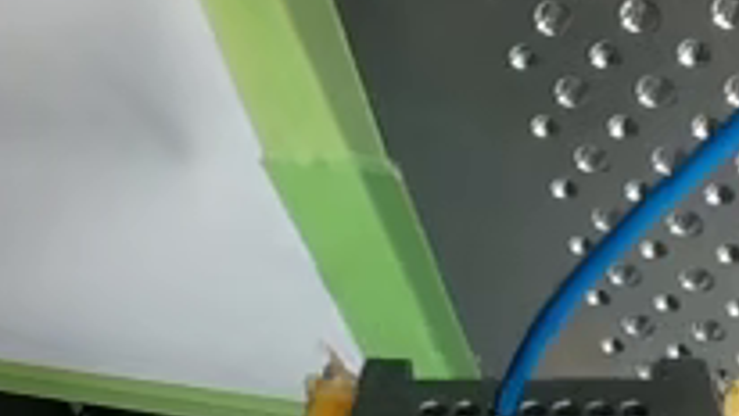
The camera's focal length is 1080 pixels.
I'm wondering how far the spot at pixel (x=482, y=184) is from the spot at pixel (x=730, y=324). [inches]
3.0 inches.
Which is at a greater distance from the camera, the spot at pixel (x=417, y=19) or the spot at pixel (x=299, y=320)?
The spot at pixel (x=299, y=320).
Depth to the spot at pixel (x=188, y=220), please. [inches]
14.0 inches.
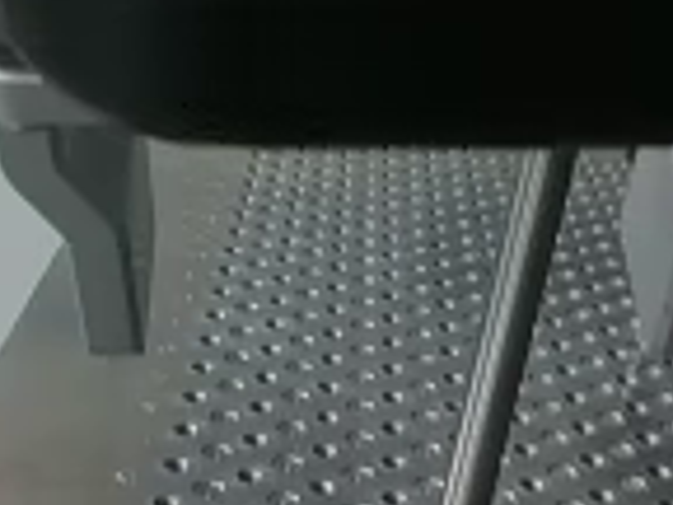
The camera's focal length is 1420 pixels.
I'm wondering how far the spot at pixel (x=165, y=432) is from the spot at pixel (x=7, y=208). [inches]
37.4 inches.
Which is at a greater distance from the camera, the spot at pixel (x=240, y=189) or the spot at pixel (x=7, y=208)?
The spot at pixel (x=7, y=208).
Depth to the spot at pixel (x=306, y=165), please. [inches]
25.1 inches.
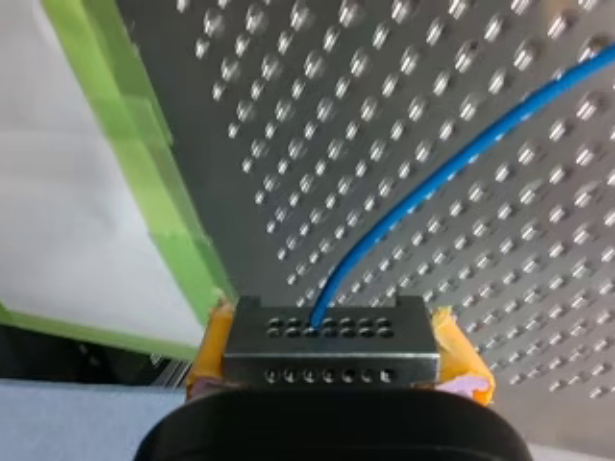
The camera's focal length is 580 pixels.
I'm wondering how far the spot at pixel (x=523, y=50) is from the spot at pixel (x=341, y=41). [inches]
2.6 inches.
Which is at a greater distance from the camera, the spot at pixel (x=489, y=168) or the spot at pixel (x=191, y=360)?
The spot at pixel (x=191, y=360).
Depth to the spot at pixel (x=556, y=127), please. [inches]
8.3 inches.
